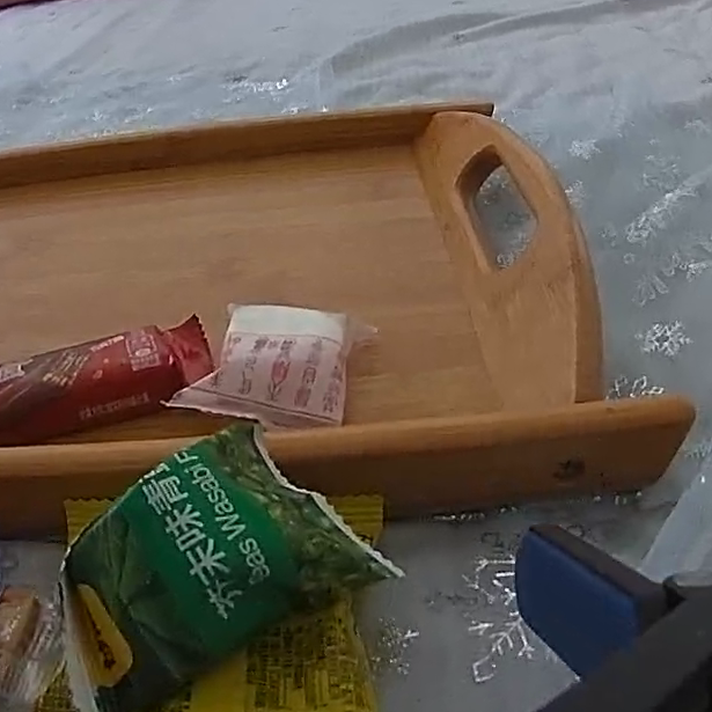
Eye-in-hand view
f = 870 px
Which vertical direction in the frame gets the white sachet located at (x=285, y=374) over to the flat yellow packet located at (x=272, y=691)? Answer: Down
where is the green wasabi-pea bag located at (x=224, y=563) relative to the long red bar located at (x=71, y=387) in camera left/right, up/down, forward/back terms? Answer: 4.5 centimetres right, 2.5 centimetres down and 8.2 centimetres back
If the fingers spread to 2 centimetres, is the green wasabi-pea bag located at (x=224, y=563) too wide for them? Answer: Yes
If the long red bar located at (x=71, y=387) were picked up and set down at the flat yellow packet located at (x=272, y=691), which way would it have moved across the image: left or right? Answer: Right
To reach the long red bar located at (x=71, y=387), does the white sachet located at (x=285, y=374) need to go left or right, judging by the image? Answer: Left
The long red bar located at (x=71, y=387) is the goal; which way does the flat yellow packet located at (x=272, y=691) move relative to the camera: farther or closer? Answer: Farther
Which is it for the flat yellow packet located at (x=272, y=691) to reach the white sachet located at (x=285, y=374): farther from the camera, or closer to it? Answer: Farther
